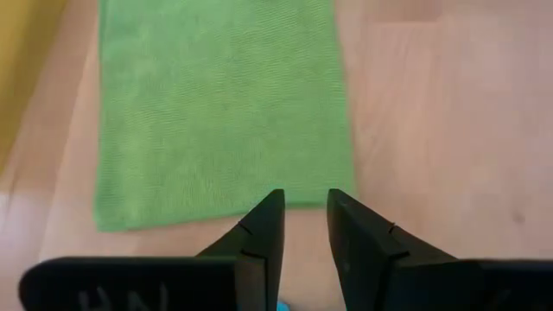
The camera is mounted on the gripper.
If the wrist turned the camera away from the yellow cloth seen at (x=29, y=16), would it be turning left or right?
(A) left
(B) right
B
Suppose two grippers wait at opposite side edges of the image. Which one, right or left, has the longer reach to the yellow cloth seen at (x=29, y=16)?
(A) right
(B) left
A
